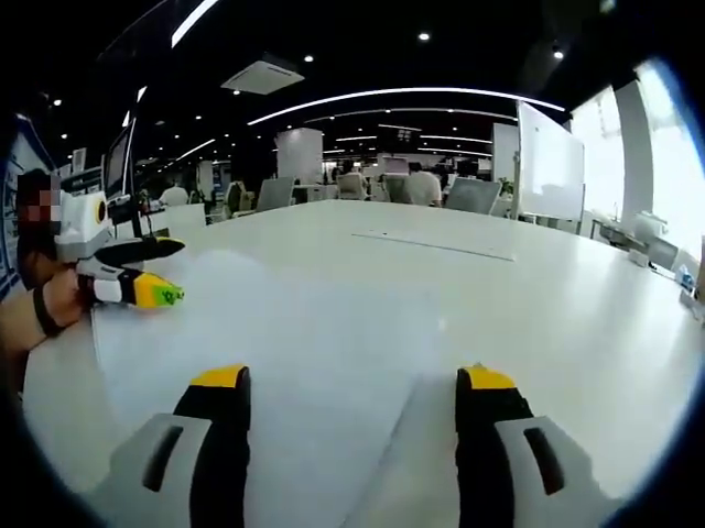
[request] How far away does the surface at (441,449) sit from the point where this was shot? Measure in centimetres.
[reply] 8 cm
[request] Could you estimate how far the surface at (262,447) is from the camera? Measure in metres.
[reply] 0.07 m
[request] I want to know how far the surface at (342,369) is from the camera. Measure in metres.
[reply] 0.13 m
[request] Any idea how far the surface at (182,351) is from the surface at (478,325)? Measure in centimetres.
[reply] 23 cm
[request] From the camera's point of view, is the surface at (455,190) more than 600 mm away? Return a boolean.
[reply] true
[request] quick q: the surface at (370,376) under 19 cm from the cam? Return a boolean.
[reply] true
